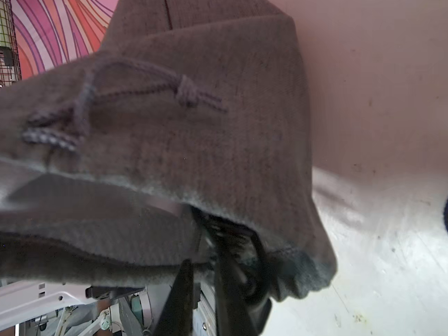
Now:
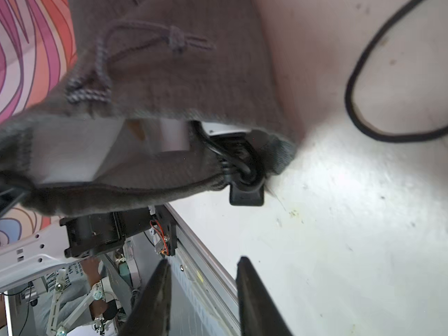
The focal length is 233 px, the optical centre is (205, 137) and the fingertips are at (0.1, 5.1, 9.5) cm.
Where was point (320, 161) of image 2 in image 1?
[402, 271]
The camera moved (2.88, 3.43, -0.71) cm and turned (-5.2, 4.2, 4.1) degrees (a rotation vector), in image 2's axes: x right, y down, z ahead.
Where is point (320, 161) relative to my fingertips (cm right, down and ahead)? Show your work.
Match in image 1: (402, 271)
Lens distortion: small, but non-square pixels can throw off triangulation
Depth by eye ≈ 14.5 cm
Right of the camera = (x - centre x) · depth / focal length = (320 - 205) · 14.5 / 233 = 7.2 cm
Down from the camera = (y - centre y) · depth / focal length = (161 - 137) · 14.5 / 233 = 1.5 cm
Offset = (right, down, depth) - fingertips = (7.2, 1.5, 14.5) - (0.1, 5.1, 9.5) = (7.1, -3.6, 5.0) cm
Between the fingers? no
